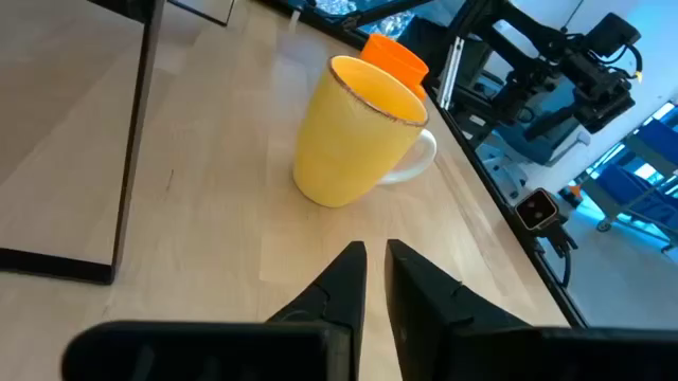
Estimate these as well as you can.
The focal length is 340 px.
1. Relative to the hand, does the handle located at (413, 170) fall on the left or right?
right
2. Determine how far the end effector tips are from the mug located at (366, 120). Use mm. A rough figure will do. Just the number.
135
3. How far past the fingertips, in the pointing direction, is the handle located at (413, 170)? Use mm. A rough figure will do. Just the number.
202
